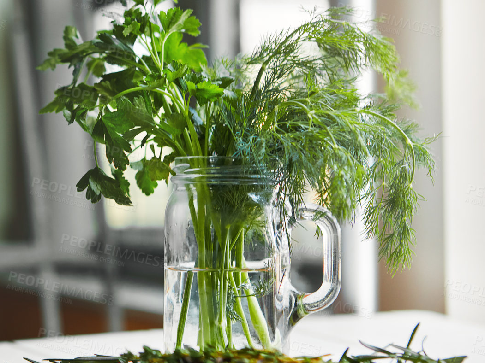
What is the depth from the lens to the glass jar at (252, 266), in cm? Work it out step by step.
Opposite edges: (232, 157), (232, 348)
True span across the view ~ 12.6 cm
Span in pixels = 348 - 157 = 191 px
Focal length ~ 1870 px
Distance from the camera = focal length * true span / span in pixels = 1870 * 12.6 / 191 = 123.4 cm
